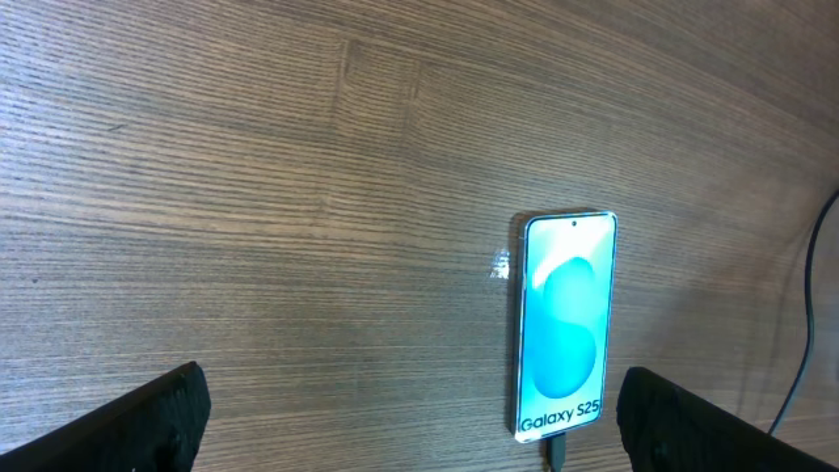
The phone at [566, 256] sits 25.8 cm from the camera.
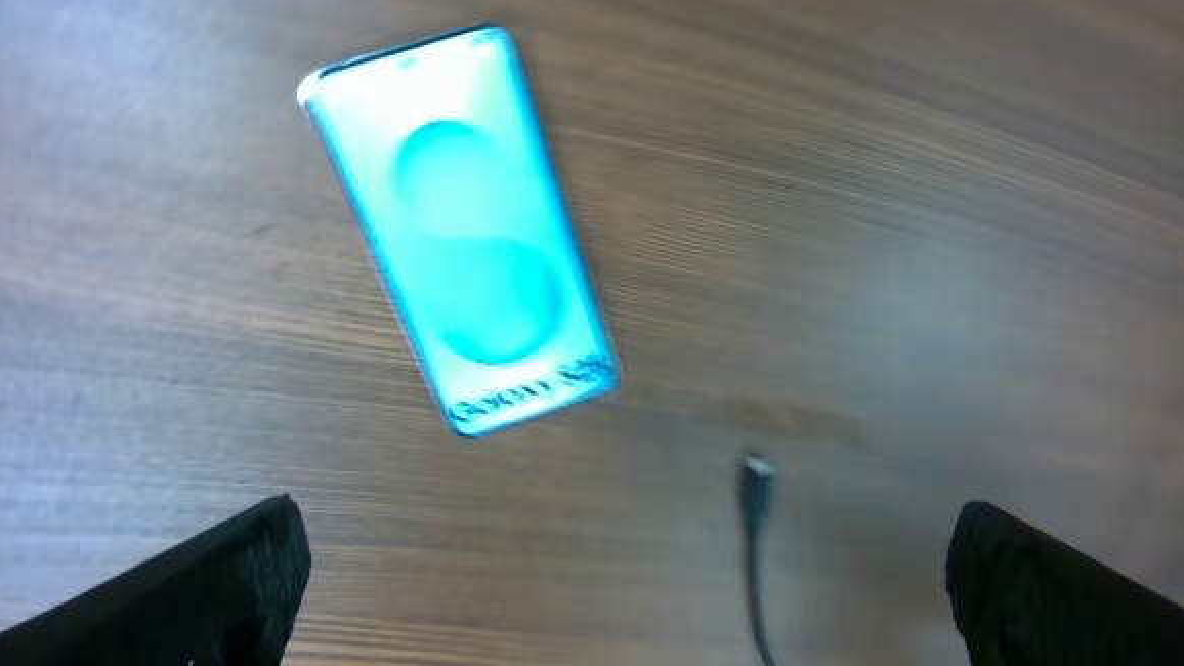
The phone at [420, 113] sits 23.2 cm from the camera.
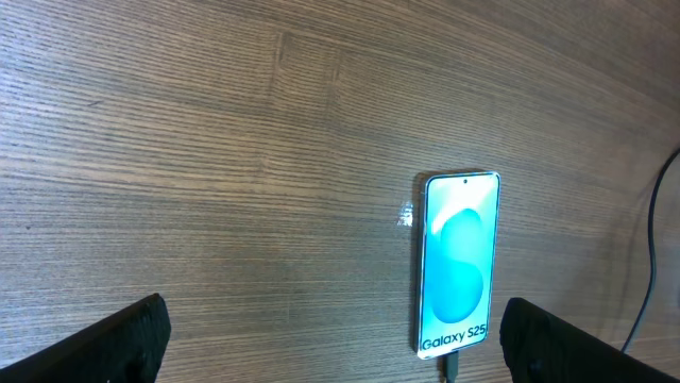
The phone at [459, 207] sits 25.8 cm from the camera.
